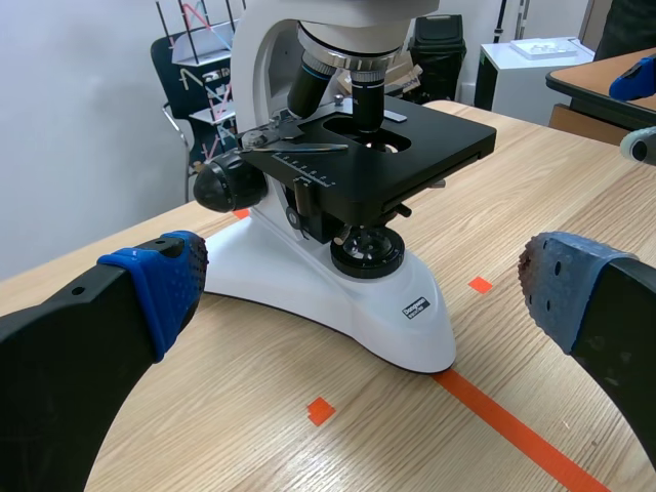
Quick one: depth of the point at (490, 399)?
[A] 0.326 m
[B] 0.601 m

A

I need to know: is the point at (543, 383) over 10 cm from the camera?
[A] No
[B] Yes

B

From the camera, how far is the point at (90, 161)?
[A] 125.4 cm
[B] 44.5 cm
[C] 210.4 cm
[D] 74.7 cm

A

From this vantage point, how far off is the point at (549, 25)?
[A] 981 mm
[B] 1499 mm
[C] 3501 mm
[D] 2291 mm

D

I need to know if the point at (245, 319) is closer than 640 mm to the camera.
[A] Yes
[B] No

A

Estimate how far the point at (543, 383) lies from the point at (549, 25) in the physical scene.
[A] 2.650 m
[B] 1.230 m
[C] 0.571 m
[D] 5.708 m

A

